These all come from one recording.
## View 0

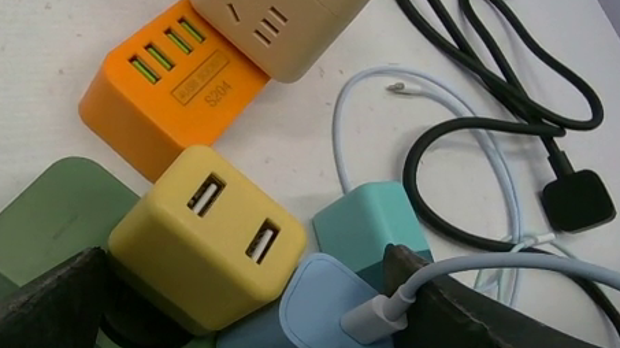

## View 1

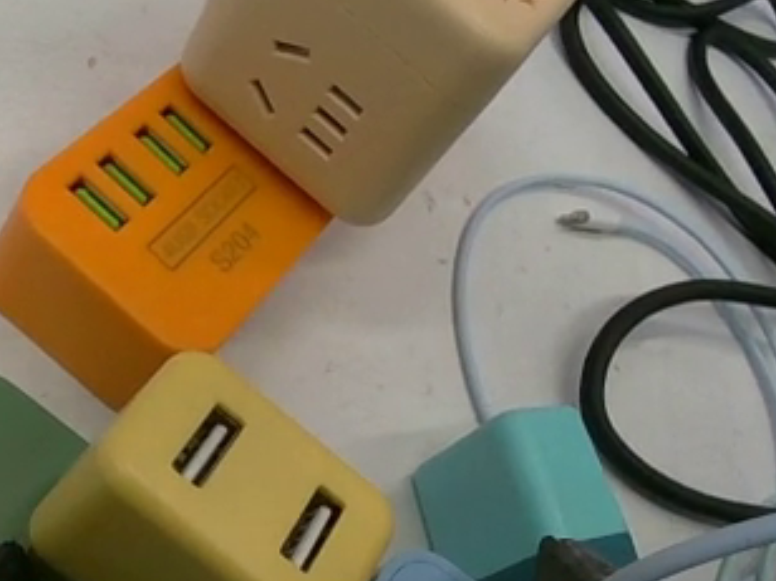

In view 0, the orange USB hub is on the left.
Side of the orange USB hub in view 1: left.
